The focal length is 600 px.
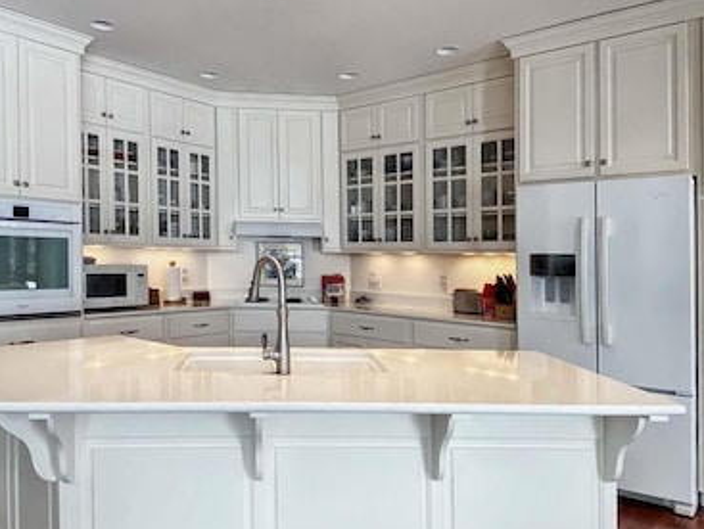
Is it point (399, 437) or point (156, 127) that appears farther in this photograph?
point (156, 127)

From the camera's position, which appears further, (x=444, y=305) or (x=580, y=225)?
(x=444, y=305)

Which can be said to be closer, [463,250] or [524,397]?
[524,397]

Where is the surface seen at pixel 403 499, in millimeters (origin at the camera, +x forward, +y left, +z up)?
(1901, -158, -734)

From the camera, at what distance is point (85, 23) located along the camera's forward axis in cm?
336

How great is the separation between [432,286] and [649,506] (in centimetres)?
214

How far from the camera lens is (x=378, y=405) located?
1.56 meters

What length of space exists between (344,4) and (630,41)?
1539mm

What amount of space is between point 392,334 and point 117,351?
232cm

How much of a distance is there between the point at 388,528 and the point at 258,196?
343 cm

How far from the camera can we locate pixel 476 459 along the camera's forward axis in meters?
1.92

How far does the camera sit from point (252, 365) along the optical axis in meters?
2.31

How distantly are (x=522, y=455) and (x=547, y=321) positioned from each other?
1738mm

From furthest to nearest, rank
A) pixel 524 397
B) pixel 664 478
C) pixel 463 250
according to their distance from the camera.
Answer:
pixel 463 250
pixel 664 478
pixel 524 397

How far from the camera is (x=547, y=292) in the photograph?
358 cm

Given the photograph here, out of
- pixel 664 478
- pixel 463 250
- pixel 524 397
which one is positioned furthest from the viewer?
pixel 463 250

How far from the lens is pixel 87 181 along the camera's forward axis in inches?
155

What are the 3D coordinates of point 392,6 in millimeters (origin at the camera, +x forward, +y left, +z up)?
(3197, -206, 1365)

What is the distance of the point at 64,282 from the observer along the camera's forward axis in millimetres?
3518

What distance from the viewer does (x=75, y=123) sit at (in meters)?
3.54

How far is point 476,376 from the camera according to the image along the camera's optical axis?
1.93 m

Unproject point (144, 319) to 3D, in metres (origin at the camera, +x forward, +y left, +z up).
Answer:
(4.09, 1.44, -0.38)

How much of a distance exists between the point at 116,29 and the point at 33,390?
2.54 metres
